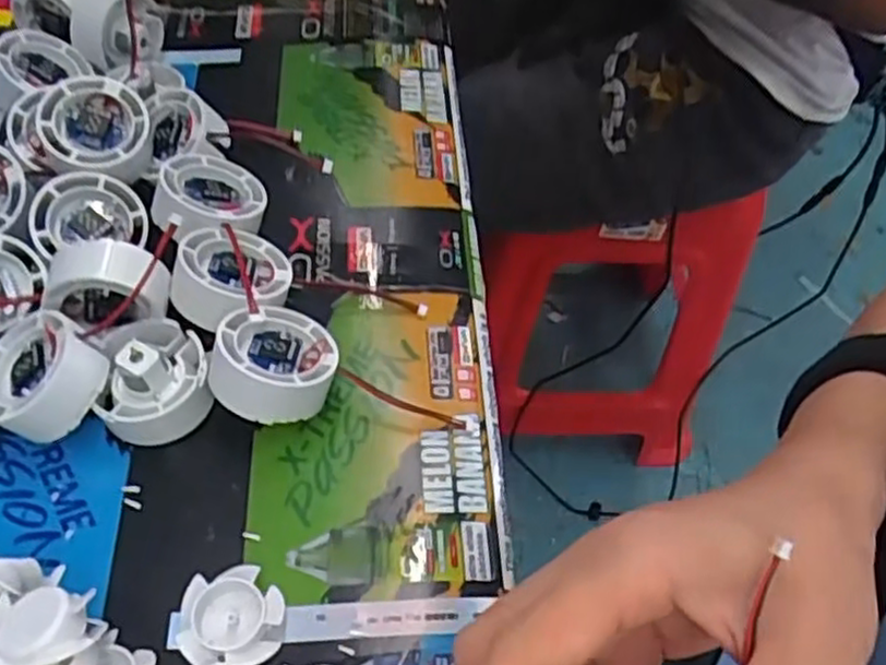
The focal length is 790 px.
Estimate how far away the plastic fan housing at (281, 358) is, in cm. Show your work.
Edge pixels: (208, 365), (338, 365)
True span ~ 5.8 cm
Span in the image = 338 - 208 = 130 px
Depth = focal length * true span / span in the image = 790 * 5.8 / 130 = 35.2 cm
